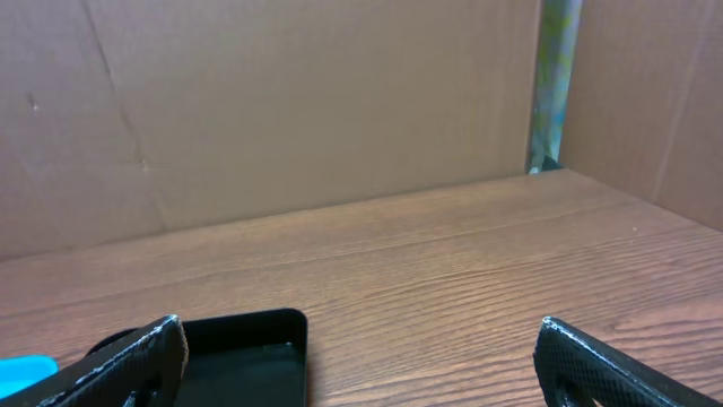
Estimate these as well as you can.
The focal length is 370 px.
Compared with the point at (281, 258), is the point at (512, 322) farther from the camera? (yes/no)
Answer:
No.
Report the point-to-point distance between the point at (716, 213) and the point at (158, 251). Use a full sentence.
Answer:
The point at (716, 213) and the point at (158, 251) sit about 770 millimeters from each other.
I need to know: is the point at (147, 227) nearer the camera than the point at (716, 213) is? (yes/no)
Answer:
No.
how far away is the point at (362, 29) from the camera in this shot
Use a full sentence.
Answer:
By my estimate, the point at (362, 29) is 536 millimeters from the camera.
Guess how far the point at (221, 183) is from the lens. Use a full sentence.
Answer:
Along the camera's viewing axis, the point at (221, 183) is 585 millimeters out.
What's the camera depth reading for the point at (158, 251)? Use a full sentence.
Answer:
From the viewpoint of this photo, the point at (158, 251) is 545 millimeters away.
